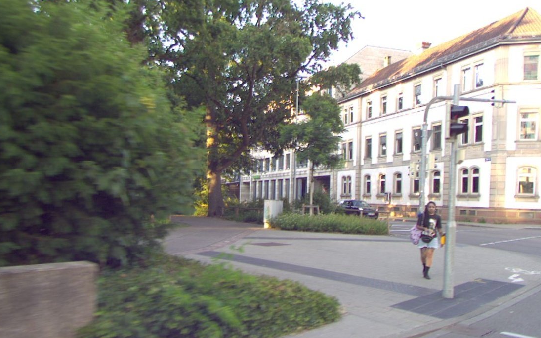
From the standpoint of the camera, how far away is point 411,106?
44993mm

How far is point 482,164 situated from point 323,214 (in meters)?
18.9

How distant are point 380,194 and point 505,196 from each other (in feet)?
49.0

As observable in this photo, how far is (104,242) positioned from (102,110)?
4.70ft

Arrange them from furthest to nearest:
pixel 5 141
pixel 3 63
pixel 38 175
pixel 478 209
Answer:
pixel 478 209
pixel 38 175
pixel 5 141
pixel 3 63

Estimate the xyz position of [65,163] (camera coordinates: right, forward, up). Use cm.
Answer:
(-188, 438, 5)

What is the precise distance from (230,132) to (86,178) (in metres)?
34.1

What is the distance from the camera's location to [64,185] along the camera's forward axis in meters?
4.49

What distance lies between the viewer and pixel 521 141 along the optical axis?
115ft

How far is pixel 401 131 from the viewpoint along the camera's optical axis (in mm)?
46375

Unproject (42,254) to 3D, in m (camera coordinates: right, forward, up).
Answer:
(-2.28, 4.70, -0.82)

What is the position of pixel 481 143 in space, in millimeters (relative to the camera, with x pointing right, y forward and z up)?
(15162, 36924, 1682)

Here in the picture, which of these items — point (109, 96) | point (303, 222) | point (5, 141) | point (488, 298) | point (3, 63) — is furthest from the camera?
point (303, 222)

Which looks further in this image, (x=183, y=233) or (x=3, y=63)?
(x=183, y=233)

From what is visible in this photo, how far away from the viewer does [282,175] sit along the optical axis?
72.0m

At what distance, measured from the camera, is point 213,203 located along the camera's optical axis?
115ft

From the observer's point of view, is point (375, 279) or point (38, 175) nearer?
point (38, 175)

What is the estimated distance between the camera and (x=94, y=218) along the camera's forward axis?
5.27 metres

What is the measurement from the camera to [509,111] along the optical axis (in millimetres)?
35203

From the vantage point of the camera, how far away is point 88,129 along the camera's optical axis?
15.1 feet

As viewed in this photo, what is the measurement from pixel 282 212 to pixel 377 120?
27762 millimetres

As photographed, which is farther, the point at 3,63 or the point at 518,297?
the point at 518,297

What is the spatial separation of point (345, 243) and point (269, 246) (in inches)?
119
